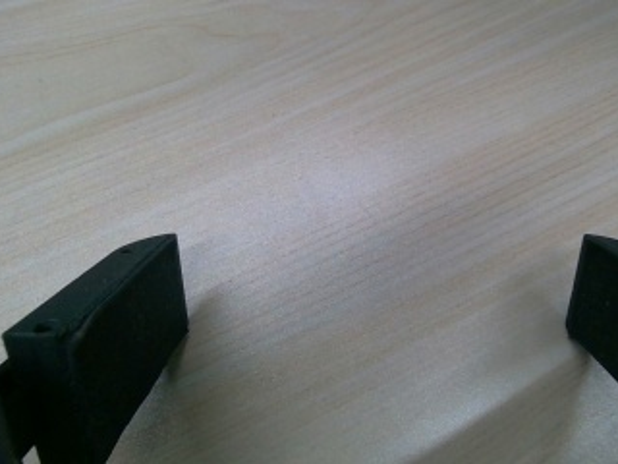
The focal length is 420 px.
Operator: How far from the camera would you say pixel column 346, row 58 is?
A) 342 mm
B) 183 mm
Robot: B
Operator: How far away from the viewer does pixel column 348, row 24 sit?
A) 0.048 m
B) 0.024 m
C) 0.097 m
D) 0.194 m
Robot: D
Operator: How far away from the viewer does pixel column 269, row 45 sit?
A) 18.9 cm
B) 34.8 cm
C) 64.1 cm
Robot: A
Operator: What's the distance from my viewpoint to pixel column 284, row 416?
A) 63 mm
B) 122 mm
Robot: B
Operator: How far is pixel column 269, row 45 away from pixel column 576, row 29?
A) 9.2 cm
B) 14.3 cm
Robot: B
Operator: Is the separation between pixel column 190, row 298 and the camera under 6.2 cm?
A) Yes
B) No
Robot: B
